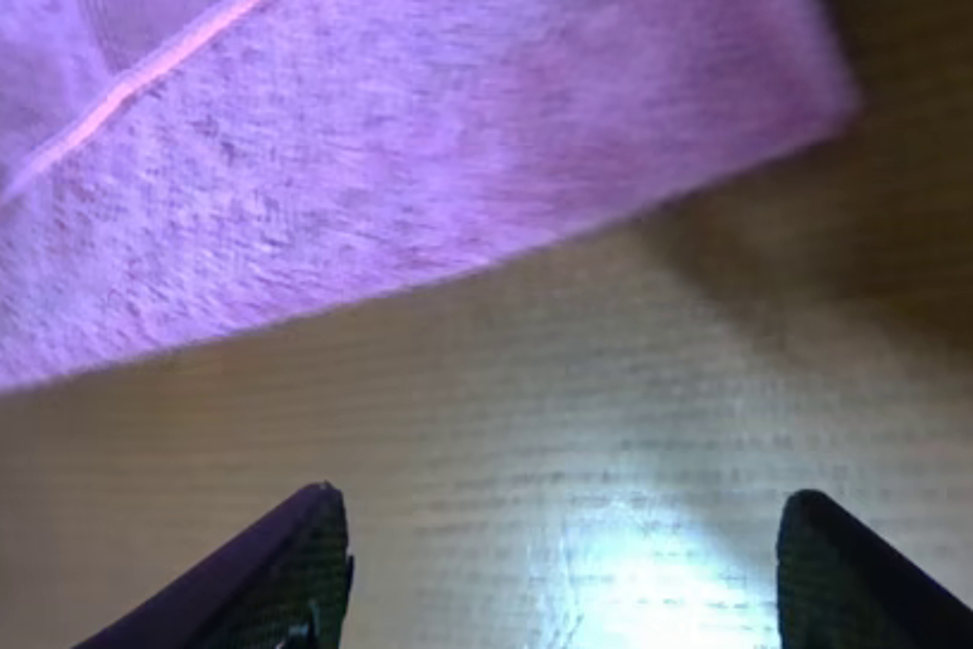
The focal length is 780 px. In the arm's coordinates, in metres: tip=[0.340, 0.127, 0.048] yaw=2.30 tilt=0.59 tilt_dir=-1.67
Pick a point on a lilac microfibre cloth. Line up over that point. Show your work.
Lilac microfibre cloth: pixel (318, 68)
Going straight down, the gripper lands at: (682, 448)
Gap right in the image ≈ -0.085 m
Gap up in the image ≈ 0.080 m
Image right, in the arm's axes = (cos(yaw), sin(yaw)) = (cos(2.30), sin(2.30)) = (-0.666, 0.746)
Image up, in the arm's axes = (-sin(yaw), cos(yaw)) = (-0.746, -0.666)
Move = gap right × image right + gap up × image up = -0.085 × (-0.666, 0.746) + 0.080 × (-0.746, -0.666) = (-0.003, -0.117) m
Target = tip + move = (0.340, 0.127) + (-0.003, -0.117) = (0.337, 0.010) m
Distance to move = √((-0.003)² + (-0.117)²) = 0.117 m
Lined up before the move (within 0.02 m)? 0.117 ≥ 0.02, so no
